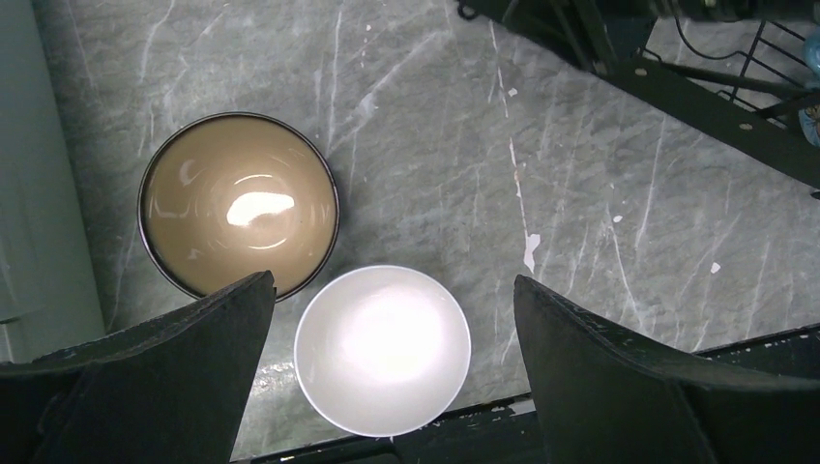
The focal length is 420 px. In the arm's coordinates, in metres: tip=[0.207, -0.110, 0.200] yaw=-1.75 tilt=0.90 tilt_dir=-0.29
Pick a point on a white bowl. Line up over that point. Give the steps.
White bowl: pixel (383, 333)
Spot straight below the gripper: (368, 256)
Offset right in the image ≈ 0.012 m
Offset up in the image ≈ -0.059 m
Image right, in the arm's axes = (cos(yaw), sin(yaw)) = (cos(-1.75), sin(-1.75)) = (-0.178, -0.984)
Image up, in the arm's axes = (-sin(yaw), cos(yaw)) = (0.984, -0.178)
Move = offset right × image right + offset up × image up = 0.012 × (-0.178, -0.984) + (-0.059) × (0.984, -0.178) = (-0.060, -0.001) m
Goal = tip + move = (0.207, -0.110) + (-0.060, -0.001) = (0.147, -0.111) m
Length of the move = √((-0.060)² + (-0.001)²) = 0.060 m
Lined up before the move (within 0.02 m)? 0.060 ≥ 0.02, so no
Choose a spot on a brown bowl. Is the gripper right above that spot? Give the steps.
Brown bowl: pixel (237, 215)
Spot straight below the gripper: (368, 256)
Offset right in the image ≈ -0.098 m
Offset up in the image ≈ 0.031 m
Image right, in the arm's axes = (cos(yaw), sin(yaw)) = (cos(-1.75), sin(-1.75)) = (-0.178, -0.984)
Image up, in the arm's axes = (-sin(yaw), cos(yaw)) = (0.984, -0.178)
Move = offset right × image right + offset up × image up = -0.098 × (-0.178, -0.984) + 0.031 × (0.984, -0.178) = (0.048, 0.091) m
Goal = tip + move = (0.207, -0.110) + (0.048, 0.091) = (0.255, -0.019) m
Length of the move = √(0.048² + 0.091²) = 0.103 m
Lined up (within 0.02 m)? 0.103 ≥ 0.02, so no
